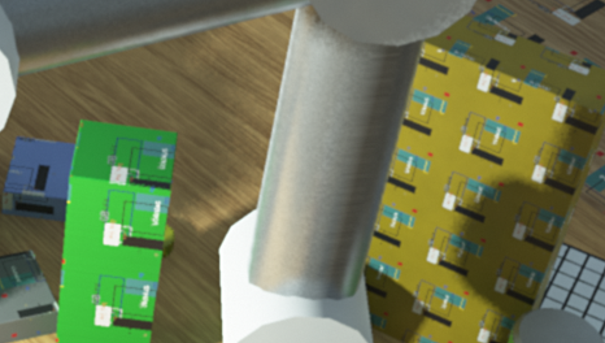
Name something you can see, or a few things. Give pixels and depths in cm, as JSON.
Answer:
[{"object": "box", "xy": [1, 299], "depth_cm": 127.2}]

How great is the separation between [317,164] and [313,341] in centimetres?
13.7

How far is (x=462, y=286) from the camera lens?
128.1 centimetres

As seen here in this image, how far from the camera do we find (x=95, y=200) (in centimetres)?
115.1

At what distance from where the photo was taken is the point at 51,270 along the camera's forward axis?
1.34 meters

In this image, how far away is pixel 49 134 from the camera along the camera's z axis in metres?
1.48

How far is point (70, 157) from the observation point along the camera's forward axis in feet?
4.64

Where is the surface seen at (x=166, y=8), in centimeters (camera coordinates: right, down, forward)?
(-7.1, -8.5, 81.8)

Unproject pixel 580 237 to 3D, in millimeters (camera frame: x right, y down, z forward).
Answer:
(262, 62, 1489)

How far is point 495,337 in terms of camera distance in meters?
1.30

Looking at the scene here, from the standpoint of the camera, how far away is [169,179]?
115.1 centimetres

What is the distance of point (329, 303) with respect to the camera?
1020 millimetres
